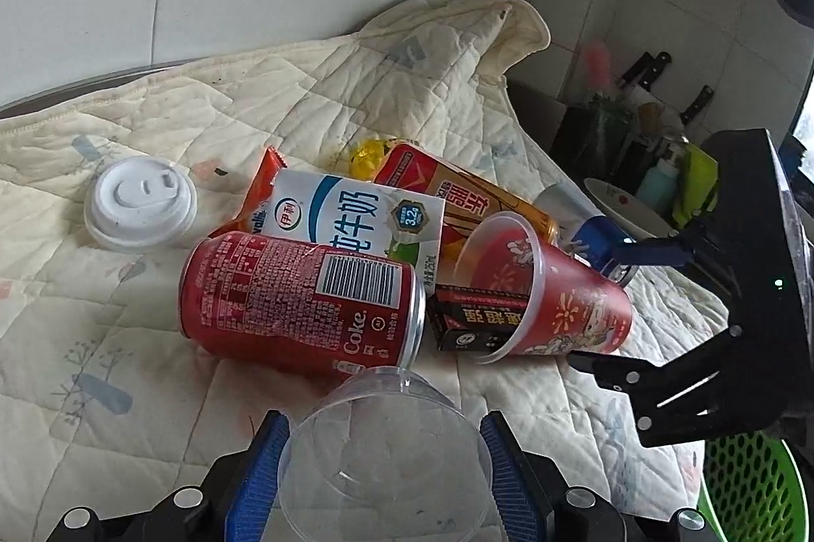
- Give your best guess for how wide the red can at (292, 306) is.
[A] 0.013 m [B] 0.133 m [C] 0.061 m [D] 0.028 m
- [C] 0.061 m
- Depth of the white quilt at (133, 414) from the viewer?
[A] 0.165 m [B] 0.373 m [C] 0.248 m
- [A] 0.165 m
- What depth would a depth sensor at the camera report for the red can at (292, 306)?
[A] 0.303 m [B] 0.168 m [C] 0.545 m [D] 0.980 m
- [B] 0.168 m
